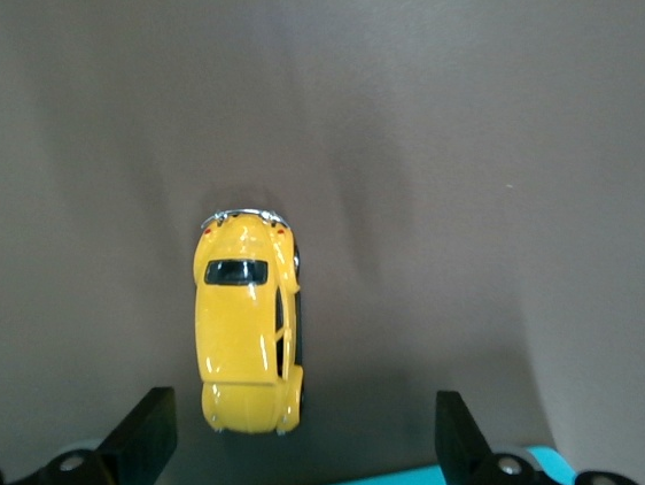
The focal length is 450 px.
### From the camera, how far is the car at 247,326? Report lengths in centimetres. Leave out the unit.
19

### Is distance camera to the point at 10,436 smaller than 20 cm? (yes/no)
No

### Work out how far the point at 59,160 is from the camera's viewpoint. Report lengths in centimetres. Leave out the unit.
21

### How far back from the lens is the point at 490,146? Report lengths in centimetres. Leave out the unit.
20

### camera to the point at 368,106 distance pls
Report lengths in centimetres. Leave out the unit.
20

